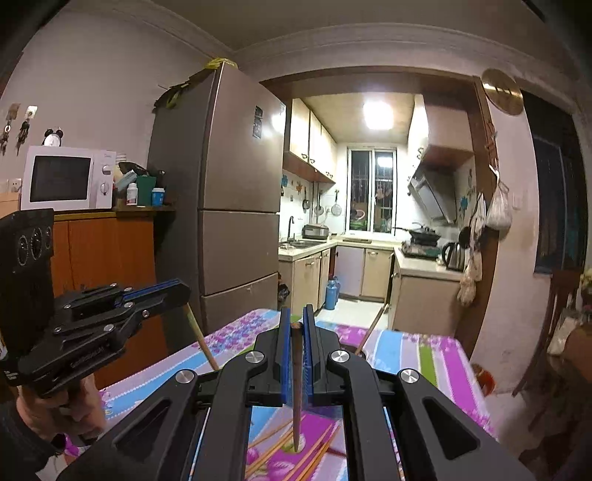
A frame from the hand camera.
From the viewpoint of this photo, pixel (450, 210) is 1.72 m away.
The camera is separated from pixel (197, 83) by 0.81 m.
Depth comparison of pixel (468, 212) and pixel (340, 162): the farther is pixel (340, 162).
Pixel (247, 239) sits 1.07 m from the camera.
